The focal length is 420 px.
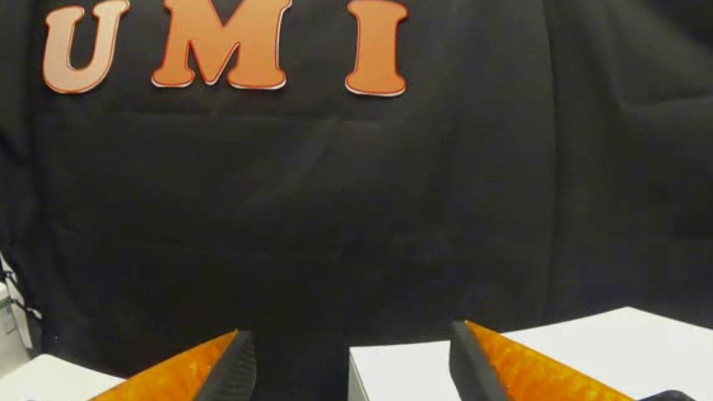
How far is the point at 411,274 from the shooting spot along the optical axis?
118.8 cm

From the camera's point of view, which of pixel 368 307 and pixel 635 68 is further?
pixel 368 307

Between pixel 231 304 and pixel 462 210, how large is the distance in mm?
751

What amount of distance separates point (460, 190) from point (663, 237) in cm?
59.8

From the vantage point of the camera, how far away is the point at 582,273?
3.610 ft

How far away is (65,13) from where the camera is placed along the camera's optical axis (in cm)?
101.5

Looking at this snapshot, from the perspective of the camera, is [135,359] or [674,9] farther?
[135,359]

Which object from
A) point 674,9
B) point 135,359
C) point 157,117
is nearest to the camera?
point 674,9

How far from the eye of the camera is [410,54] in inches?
43.86

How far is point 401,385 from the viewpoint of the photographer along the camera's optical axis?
1.375 ft

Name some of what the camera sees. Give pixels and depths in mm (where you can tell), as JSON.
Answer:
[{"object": "black cloth wall", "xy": [292, 228], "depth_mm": 1140}, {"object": "toilet lid", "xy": [37, 393]}, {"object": "white cabinet", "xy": [648, 362]}]

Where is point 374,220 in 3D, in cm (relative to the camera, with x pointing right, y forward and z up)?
(5.1, 115.7, -6.6)

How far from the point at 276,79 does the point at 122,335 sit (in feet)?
3.596

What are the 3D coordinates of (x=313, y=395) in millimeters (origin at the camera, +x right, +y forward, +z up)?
(-140, 1255, -751)

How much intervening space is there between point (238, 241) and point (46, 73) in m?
0.926

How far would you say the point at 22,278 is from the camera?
1.196m

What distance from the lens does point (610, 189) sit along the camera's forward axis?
1.011 meters

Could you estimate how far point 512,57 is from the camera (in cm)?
114.1
